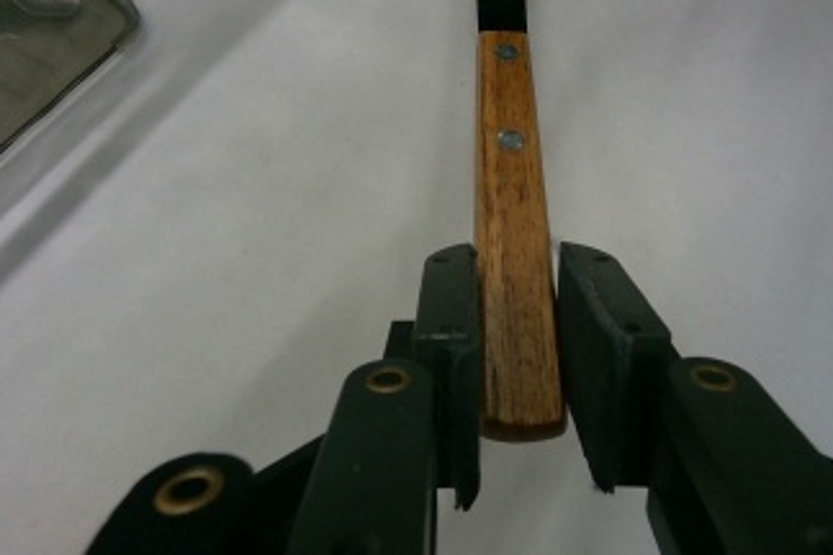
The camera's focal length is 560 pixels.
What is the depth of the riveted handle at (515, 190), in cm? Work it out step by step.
Real size ≈ 1.2 cm
Edge pixels: (477, 192), (543, 190)
Apparent size = √((543 − 477)² + (192 − 190)²) = 66 px
Distance = focal length × real size / apparent size = 560 × 1.2 / 66 = 10.2 cm
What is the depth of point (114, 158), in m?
0.145
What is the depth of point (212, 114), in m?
0.153
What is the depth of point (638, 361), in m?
0.070
